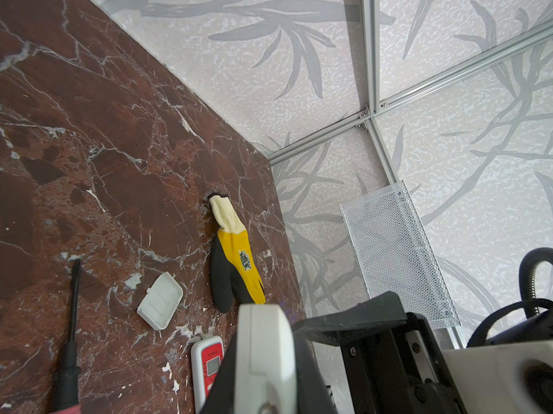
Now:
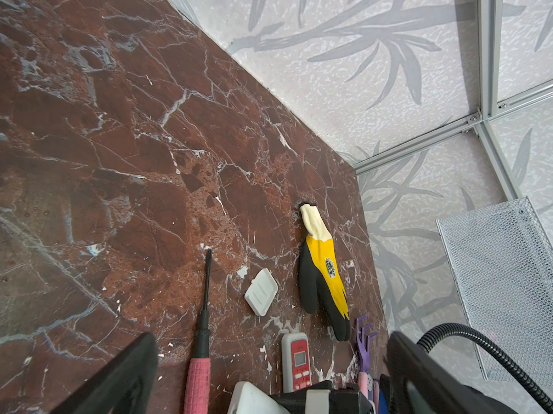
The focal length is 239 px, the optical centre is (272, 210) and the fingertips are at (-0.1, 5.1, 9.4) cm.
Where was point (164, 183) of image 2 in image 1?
out of view
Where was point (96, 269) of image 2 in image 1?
out of view
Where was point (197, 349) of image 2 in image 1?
[57, 399]
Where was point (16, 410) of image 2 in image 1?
out of view
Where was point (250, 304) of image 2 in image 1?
[145, 318]
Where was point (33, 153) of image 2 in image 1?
out of view
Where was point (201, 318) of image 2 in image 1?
[64, 354]
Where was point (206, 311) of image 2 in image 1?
[72, 343]
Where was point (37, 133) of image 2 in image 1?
out of view
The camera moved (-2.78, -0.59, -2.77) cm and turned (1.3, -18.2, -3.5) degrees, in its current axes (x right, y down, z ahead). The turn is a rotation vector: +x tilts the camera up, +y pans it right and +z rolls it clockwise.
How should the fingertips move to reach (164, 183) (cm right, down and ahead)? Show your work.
In image 1: out of view, so can't triangulate
Estimated depth ≈ 27.5 cm
Right of the camera ≈ -12.4 cm
Down from the camera ≈ -2.9 cm
Offset = (right, down, depth) - fingertips = (-12.4, -2.9, 27.5) - (-0.1, 5.1, 9.4) = (-12.3, -8.0, 18.1) cm
Between the fingers? no
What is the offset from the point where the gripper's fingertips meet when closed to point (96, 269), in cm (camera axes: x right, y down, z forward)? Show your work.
In image 1: out of view, so can't triangulate
Estimated depth ≈ 20.4 cm
Right of the camera ≈ -15.0 cm
Down from the camera ≈ 4.7 cm
Offset = (right, down, depth) - fingertips = (-15.0, 4.7, 20.4) - (-0.1, 5.1, 9.4) = (-14.9, -0.4, 11.0) cm
Between the fingers? no
